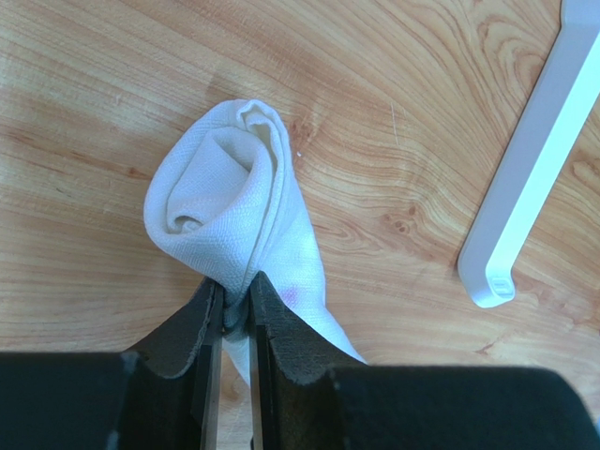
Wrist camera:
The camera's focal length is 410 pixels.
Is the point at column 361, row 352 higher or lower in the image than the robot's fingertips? lower
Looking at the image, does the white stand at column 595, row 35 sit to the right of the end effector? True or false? true
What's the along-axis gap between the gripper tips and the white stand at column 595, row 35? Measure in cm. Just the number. 12.7
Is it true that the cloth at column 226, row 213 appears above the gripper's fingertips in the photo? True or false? true
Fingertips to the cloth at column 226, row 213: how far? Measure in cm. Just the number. 3.8
